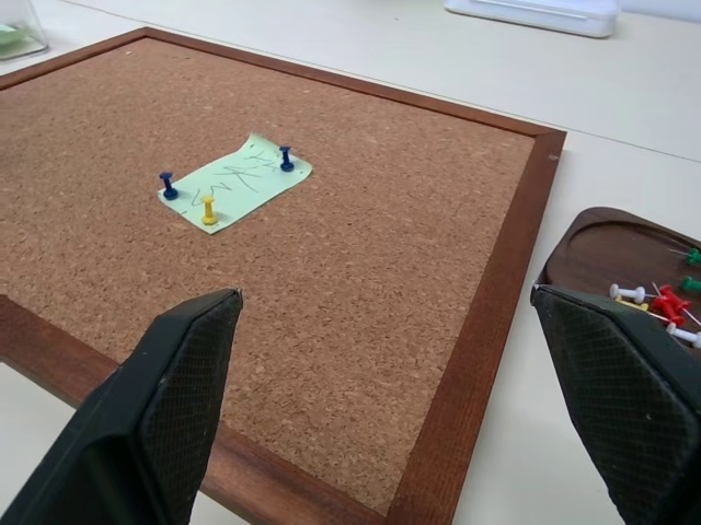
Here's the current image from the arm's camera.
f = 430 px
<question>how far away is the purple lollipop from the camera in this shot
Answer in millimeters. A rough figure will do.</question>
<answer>No purple lollipop visible</answer>
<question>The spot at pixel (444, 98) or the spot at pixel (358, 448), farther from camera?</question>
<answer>The spot at pixel (444, 98)</answer>
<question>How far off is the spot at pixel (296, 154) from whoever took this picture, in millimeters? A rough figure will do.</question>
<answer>269 mm</answer>
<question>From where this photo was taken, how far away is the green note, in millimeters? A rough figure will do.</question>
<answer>246 mm</answer>
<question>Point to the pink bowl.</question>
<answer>Pink bowl not found</answer>
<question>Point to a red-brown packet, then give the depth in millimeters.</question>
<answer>Not in frame</answer>
